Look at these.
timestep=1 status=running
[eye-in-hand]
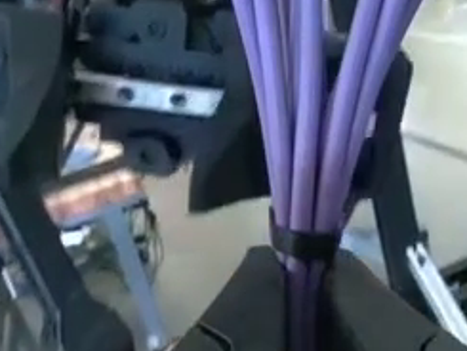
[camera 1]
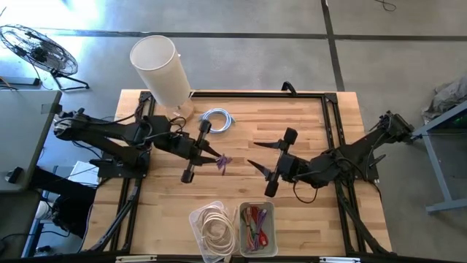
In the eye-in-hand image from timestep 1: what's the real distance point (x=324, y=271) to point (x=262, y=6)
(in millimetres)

around 41 millimeters

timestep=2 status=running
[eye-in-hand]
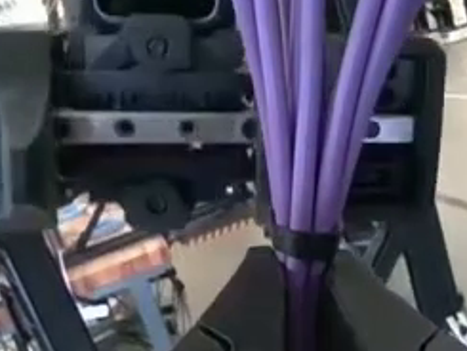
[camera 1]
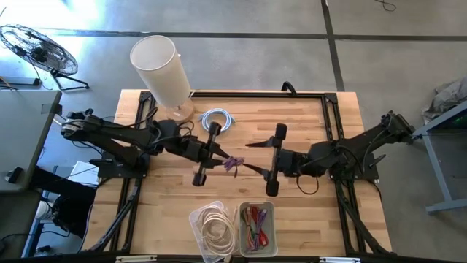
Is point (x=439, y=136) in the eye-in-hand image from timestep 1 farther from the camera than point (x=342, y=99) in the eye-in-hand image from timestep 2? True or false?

true

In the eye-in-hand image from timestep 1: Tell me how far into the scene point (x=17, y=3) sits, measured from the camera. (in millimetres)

around 227 millimeters

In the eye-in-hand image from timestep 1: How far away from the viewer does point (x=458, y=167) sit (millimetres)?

around 3164 millimeters

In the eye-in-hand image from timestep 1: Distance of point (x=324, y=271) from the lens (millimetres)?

around 93 millimeters

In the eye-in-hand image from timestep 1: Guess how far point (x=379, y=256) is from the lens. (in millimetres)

around 729 millimeters

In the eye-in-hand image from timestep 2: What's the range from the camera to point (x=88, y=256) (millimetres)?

around 1736 millimeters

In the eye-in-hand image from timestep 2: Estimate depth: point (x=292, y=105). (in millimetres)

around 93 millimeters

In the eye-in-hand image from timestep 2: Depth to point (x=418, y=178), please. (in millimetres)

around 211 millimeters

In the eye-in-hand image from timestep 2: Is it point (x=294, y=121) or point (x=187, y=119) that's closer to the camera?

point (x=294, y=121)

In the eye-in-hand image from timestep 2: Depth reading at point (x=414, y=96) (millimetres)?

around 205 millimeters

